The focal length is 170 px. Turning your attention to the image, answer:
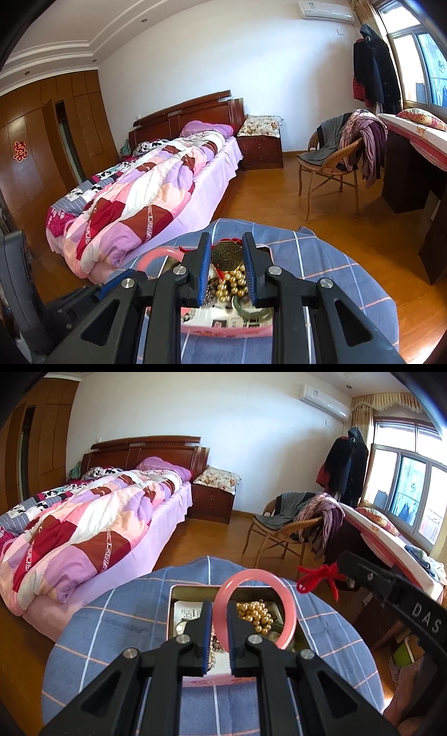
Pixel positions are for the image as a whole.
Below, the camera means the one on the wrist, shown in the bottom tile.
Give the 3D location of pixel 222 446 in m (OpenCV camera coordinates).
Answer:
(0.055, -1.526, 1.874)

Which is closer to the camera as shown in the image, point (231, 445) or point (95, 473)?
point (95, 473)

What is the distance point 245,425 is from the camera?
1.70 metres

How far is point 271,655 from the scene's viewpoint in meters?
0.07

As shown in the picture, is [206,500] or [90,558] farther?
[206,500]

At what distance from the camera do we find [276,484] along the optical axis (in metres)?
2.13

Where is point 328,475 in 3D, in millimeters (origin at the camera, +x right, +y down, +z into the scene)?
(1397, -1113, 1628)

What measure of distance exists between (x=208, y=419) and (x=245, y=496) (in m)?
1.23

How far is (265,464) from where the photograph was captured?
6.516ft

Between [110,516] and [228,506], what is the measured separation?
156.0 centimetres

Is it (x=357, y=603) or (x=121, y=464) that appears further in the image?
(x=121, y=464)

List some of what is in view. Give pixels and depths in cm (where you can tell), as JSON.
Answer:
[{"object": "open tin", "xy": [193, 588], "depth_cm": 27.4}, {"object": "pink bangle", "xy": [290, 612]}, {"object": "printed card", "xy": [188, 612], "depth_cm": 27.4}, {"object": "blue checked cloth", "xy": [117, 624], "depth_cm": 22.1}]

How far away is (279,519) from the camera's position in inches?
50.68

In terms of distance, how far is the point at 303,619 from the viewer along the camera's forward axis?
292 millimetres

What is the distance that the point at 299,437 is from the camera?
5.605ft

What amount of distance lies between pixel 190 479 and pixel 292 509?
1.25 meters

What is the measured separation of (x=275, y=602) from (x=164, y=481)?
133.2cm

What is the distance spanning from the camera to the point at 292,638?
0.769ft
